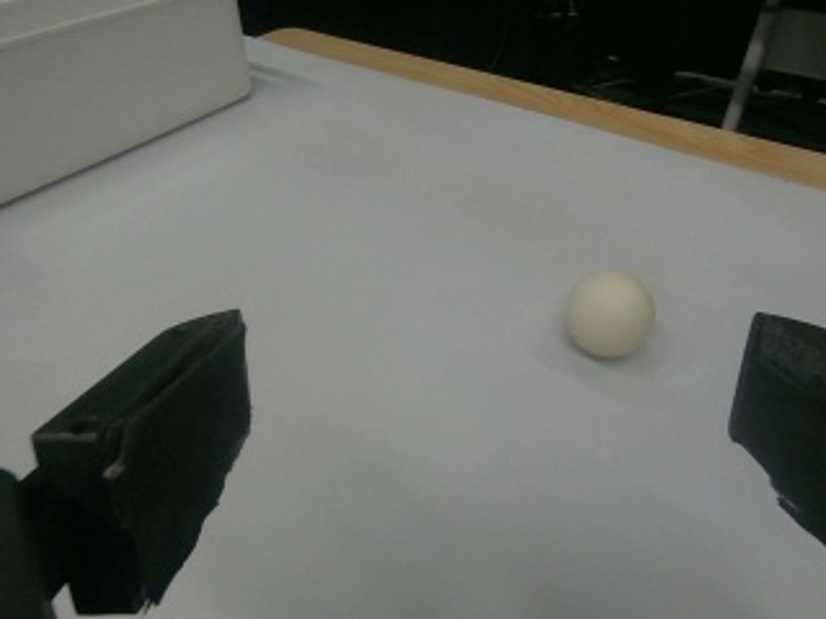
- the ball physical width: 39mm.
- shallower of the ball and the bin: The ball.
